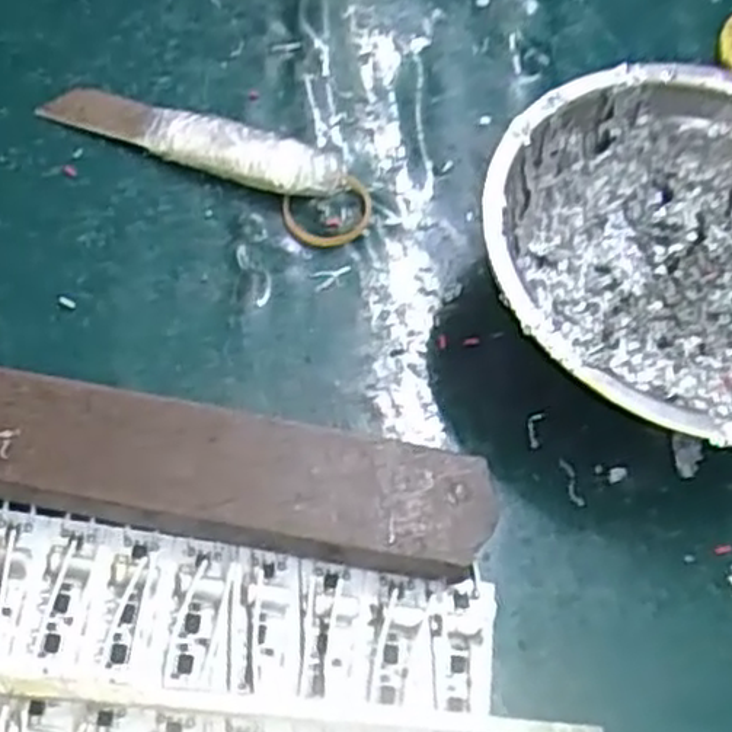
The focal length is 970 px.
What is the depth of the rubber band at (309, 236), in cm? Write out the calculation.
Opposite edges: (285, 227), (372, 200)
True span ≈ 2.9 cm
Apparent span = √((372 − 285)² + (227 − 200)²) = 91 px
Distance = focal length × true span ÷ apparent span = 970 × 2.9 ÷ 91 = 30.9 cm
